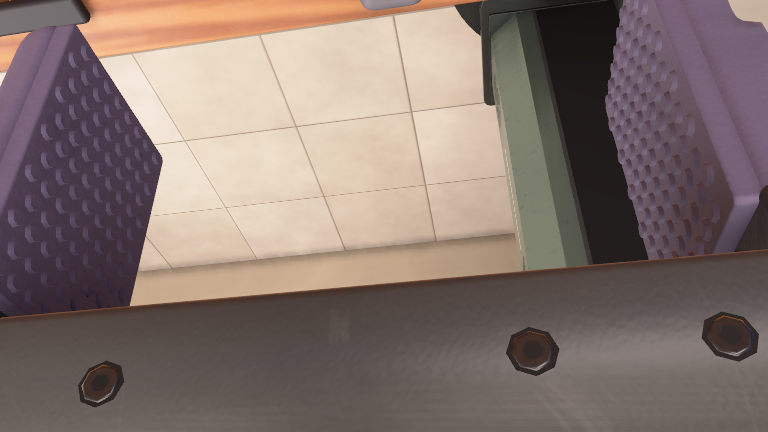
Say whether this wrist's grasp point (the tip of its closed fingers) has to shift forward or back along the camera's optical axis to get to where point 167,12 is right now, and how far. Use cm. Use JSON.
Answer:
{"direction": "forward", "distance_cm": 36.0}

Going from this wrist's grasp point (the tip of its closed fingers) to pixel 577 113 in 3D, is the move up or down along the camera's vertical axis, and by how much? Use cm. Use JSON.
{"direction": "up", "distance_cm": 12.1}

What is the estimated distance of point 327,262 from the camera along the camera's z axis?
7.168ft

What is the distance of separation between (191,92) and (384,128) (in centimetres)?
48.4

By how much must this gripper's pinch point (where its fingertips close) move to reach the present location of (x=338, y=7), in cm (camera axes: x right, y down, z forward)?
(-2.9, -12.3, 35.9)

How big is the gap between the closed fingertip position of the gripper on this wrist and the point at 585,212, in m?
0.796

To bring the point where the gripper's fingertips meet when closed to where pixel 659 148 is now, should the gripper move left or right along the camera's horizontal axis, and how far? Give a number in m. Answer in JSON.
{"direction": "right", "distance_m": 0.047}

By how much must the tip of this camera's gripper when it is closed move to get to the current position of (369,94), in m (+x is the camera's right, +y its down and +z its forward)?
(-0.031, -0.267, 1.500)

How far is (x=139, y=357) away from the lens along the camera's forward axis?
6.9cm

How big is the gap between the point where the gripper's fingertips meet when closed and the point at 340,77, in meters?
1.488

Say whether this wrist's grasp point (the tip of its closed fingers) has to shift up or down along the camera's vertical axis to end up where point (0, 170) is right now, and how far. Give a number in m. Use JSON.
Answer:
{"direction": "down", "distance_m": 0.022}

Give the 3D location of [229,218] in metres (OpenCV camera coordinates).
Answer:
(-0.471, 0.008, 2.043)

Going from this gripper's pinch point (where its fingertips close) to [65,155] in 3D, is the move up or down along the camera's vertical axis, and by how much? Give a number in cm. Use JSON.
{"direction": "down", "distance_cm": 1.8}

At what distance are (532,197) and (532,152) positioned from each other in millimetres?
74

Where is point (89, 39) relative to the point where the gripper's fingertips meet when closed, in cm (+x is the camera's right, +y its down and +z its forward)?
(-21.9, -10.5, 37.9)

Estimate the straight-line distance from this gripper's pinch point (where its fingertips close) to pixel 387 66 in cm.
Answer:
146.3

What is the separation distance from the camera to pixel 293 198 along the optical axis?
77.35 inches

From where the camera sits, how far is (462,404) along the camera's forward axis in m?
0.061

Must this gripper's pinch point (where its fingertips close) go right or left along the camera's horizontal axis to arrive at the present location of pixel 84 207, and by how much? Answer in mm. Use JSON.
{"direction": "left", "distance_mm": 47}
